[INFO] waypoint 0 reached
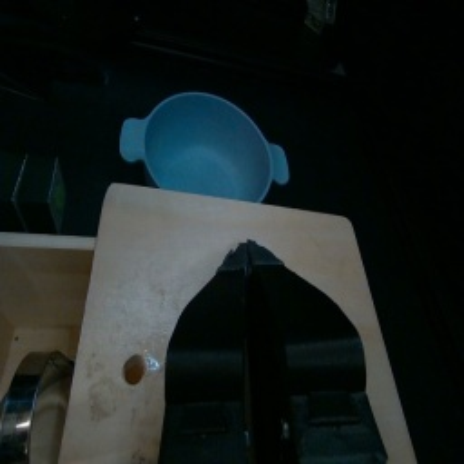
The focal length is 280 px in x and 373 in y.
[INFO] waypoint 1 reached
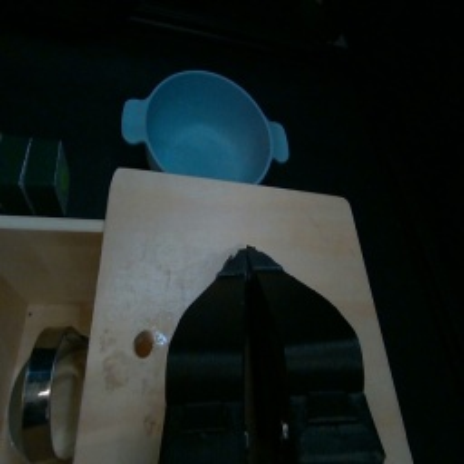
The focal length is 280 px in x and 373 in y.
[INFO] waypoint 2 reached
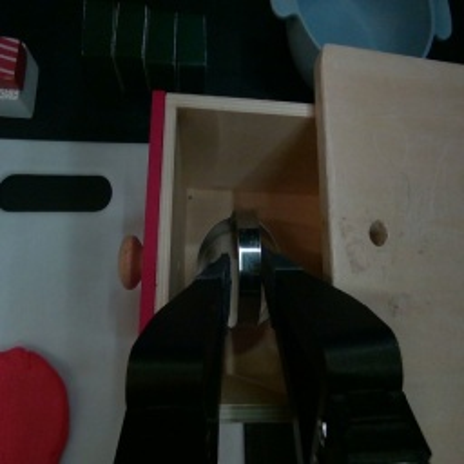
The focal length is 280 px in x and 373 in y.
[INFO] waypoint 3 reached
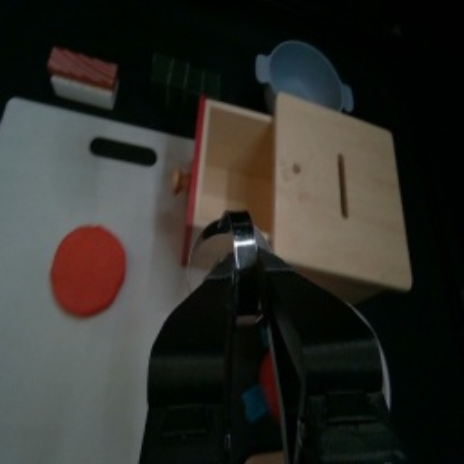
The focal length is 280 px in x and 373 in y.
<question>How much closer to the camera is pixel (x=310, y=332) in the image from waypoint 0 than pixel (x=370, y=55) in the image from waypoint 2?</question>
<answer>0.063 meters</answer>
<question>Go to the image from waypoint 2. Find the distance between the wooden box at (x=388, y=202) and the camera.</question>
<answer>0.124 meters</answer>
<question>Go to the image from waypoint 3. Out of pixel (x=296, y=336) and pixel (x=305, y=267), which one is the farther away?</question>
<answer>pixel (x=305, y=267)</answer>
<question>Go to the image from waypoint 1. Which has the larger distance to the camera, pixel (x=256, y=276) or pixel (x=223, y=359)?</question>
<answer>pixel (x=256, y=276)</answer>
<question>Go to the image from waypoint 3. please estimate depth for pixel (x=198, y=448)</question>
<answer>0.064 meters</answer>
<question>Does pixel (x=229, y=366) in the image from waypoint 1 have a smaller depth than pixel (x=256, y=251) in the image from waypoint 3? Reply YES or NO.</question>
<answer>YES</answer>
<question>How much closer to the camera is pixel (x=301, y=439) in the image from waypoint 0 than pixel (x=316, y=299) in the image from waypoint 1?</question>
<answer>0.026 meters</answer>
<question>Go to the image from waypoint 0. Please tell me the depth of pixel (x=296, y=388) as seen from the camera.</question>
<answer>0.071 meters</answer>
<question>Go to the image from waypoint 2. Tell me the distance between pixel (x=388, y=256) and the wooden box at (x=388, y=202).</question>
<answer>0.019 meters</answer>
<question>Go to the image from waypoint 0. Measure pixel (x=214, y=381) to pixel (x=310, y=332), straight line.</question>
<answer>0.027 meters</answer>
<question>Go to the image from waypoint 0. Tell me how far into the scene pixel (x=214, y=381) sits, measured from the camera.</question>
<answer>0.070 meters</answer>
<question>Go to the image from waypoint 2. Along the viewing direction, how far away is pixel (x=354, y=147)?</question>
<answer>0.128 meters</answer>
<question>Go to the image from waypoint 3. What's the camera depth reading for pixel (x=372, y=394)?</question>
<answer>0.071 meters</answer>
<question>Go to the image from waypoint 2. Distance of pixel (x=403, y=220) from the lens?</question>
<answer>0.124 meters</answer>
